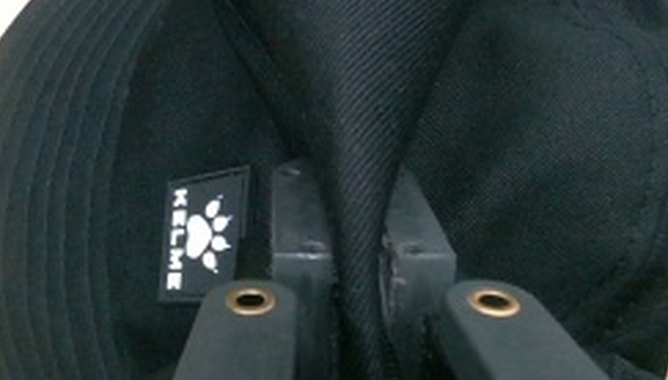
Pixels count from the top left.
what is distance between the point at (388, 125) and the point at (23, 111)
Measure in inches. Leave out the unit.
4.5
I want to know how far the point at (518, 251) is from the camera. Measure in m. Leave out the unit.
0.129
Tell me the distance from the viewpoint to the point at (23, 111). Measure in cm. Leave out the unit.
15.5
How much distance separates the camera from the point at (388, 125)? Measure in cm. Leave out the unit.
8.9
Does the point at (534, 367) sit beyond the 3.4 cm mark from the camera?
yes
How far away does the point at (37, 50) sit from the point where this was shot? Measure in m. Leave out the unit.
0.163
